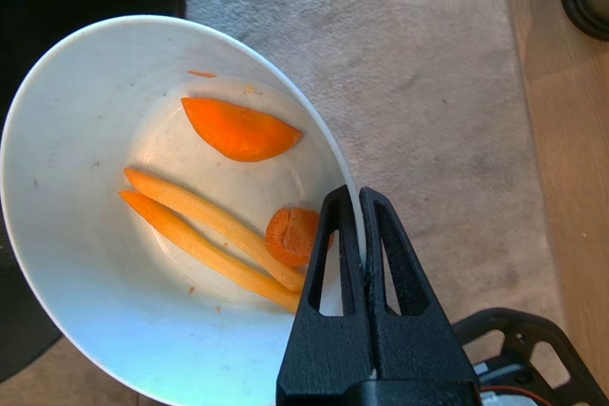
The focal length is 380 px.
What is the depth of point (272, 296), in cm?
15.4
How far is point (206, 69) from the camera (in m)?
0.13
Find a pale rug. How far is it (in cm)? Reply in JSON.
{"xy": [430, 106], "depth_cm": 71.9}
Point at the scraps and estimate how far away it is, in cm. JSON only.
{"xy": [236, 132], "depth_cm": 13.9}
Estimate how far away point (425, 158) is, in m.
0.74
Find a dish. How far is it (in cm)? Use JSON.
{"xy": [96, 176], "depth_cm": 14.4}
